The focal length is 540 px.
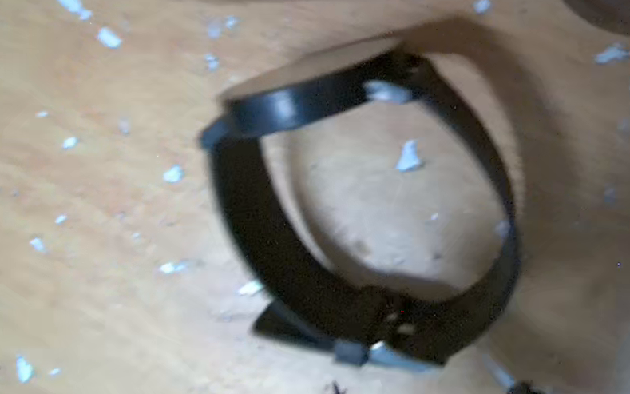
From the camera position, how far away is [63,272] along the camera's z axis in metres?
0.174

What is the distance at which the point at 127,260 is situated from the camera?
0.544 feet

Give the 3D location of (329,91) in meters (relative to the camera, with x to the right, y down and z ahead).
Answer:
(0.003, -0.018, 0.098)

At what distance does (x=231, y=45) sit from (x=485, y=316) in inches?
3.58

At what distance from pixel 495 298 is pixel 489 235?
20 millimetres

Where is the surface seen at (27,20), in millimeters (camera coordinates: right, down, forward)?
(-80, -49, 168)

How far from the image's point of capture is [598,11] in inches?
4.33

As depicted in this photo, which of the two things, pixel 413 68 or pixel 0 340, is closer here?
pixel 413 68

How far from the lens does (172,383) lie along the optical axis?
16.5cm

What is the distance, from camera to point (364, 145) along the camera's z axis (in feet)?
0.449

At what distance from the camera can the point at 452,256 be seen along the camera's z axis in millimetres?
132

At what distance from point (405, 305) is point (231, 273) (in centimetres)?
4.9

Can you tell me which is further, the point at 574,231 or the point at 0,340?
the point at 0,340

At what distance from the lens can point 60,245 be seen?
0.173m

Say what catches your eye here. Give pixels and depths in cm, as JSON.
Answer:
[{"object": "black watch", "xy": [367, 217], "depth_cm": 13.9}]

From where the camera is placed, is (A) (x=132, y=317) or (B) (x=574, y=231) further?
(A) (x=132, y=317)

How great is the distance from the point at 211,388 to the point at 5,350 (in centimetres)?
6.6

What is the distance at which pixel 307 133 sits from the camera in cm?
14.2
